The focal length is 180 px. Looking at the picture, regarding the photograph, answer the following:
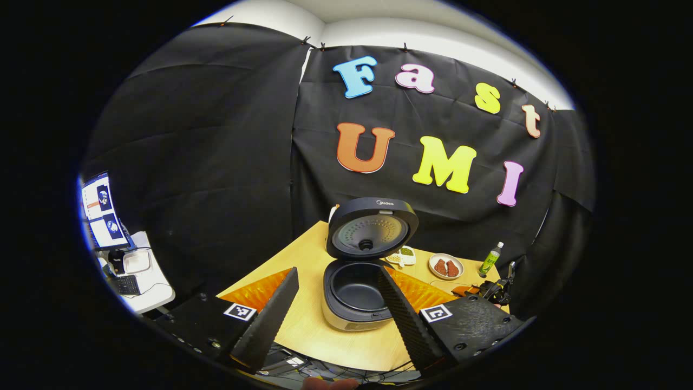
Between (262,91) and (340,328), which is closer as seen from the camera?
(340,328)

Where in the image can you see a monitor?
(103,208)

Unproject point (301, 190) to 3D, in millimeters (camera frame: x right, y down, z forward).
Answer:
(-256, -46, 1032)

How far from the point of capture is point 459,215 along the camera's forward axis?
78.7 cm

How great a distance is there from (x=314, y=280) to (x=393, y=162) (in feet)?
2.344

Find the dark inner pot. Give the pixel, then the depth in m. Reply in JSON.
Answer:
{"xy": [360, 290], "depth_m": 0.455}

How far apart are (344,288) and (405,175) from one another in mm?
675

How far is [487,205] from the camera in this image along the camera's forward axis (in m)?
0.718

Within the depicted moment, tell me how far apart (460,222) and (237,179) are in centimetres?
119.0

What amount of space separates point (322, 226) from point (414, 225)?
0.575 m

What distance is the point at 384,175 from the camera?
2.893ft

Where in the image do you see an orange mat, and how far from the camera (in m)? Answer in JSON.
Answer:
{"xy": [254, 290], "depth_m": 0.093}

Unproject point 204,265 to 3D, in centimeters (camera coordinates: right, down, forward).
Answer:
(-72.0, 39.5, 60.7)

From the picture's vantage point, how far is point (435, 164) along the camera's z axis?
2.573 ft

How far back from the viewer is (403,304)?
0.082 meters

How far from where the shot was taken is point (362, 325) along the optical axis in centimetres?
29.4

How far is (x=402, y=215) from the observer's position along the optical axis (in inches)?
14.02

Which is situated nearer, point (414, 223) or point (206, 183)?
point (414, 223)

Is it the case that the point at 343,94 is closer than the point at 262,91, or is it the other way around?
the point at 262,91

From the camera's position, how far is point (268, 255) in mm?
994
